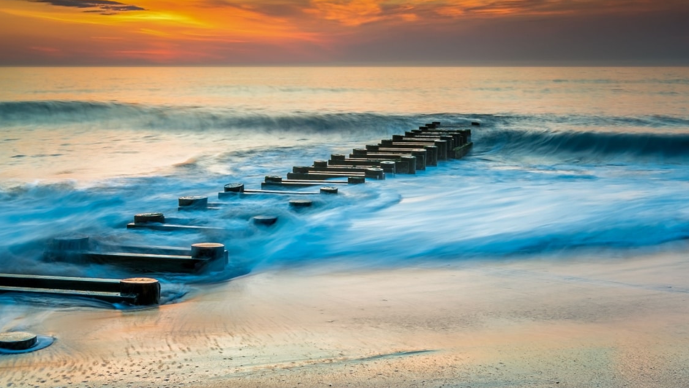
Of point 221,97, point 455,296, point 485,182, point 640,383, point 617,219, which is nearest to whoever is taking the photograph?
point 640,383

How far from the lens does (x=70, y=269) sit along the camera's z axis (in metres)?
6.79

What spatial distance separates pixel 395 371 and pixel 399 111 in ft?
121

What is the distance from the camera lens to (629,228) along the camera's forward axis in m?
8.41

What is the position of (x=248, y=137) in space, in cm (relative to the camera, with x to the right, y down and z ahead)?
(-405, -237, 3062)

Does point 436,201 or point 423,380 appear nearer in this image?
point 423,380

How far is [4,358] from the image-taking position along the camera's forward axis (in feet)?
13.4

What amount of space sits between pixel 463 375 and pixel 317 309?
1.84 metres

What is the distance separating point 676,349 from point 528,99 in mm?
47133

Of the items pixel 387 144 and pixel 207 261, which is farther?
pixel 387 144

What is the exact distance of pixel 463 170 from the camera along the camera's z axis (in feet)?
53.5

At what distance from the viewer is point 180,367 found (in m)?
3.93

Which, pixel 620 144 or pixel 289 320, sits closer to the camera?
pixel 289 320

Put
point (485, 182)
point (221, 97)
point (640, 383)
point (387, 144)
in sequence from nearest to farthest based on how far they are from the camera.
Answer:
1. point (640, 383)
2. point (485, 182)
3. point (387, 144)
4. point (221, 97)

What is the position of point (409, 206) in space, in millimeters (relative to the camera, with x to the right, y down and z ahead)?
(950, 178, 10743)

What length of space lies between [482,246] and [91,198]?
22.1 ft

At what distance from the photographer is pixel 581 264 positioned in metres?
6.88

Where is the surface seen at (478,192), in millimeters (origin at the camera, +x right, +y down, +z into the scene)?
(2277, -34, 12534)

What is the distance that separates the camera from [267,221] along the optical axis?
28.5 ft

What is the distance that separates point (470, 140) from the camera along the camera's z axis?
23.9 metres

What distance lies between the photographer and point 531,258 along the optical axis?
7.24m

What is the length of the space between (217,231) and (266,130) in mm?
26459

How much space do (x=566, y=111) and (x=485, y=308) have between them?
34338 mm
